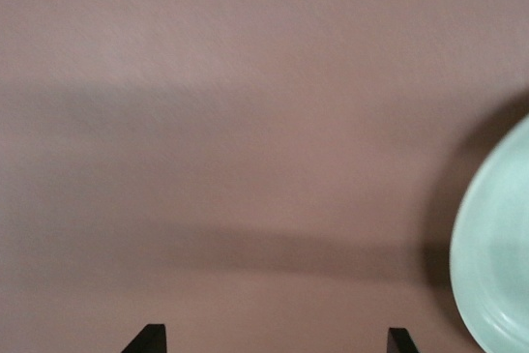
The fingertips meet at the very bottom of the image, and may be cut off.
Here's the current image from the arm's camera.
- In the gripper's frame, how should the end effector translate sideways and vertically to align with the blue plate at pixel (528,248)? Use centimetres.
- 14.5 centimetres right, then 3.1 centimetres up.
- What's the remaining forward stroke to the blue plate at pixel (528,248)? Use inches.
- 2.3 inches.
